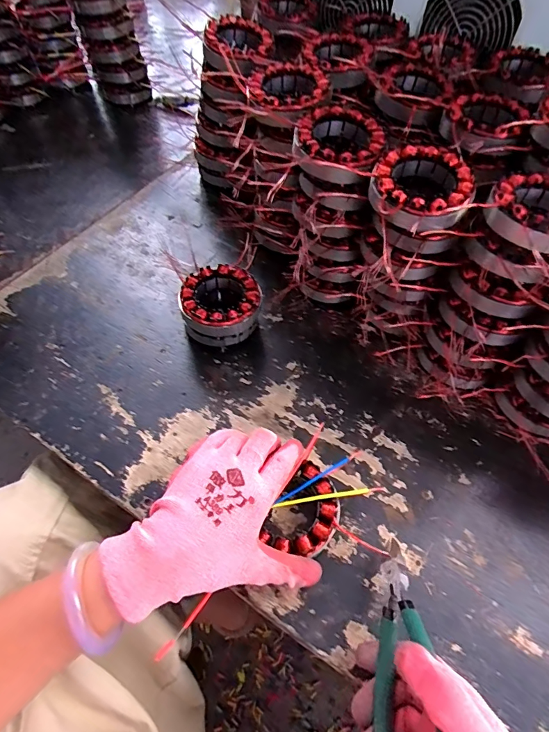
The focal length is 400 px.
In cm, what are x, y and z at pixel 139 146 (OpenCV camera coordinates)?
(-24.3, -39.4, 71.7)

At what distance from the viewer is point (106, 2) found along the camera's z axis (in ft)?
2.02

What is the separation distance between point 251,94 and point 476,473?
0.44 meters

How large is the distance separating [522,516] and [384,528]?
129 millimetres

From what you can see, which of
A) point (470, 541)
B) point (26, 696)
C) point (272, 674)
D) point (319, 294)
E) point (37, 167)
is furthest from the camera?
point (272, 674)

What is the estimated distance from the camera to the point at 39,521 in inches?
13.49

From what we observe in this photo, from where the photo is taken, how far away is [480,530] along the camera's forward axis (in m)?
0.36

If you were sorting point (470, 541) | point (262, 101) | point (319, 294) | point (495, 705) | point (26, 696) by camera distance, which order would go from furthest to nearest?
point (319, 294), point (262, 101), point (470, 541), point (495, 705), point (26, 696)

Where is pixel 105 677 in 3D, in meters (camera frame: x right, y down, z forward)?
(-0.141, 0.259, 0.331)

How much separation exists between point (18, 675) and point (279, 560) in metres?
0.18

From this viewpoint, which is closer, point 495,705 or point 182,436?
point 495,705

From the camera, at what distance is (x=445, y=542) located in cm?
35.4

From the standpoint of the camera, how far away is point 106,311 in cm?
48.8

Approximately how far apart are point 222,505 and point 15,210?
579mm

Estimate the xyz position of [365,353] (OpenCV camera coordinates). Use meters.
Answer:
(0.107, -0.015, 0.466)

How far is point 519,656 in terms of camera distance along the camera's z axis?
30.4cm

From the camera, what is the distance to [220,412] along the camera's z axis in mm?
417

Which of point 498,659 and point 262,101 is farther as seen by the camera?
point 262,101

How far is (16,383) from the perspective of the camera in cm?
42.9

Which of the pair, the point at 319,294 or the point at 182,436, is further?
the point at 319,294

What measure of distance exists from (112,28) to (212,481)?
755 millimetres

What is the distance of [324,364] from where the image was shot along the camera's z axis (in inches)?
18.00

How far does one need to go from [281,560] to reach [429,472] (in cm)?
17.8
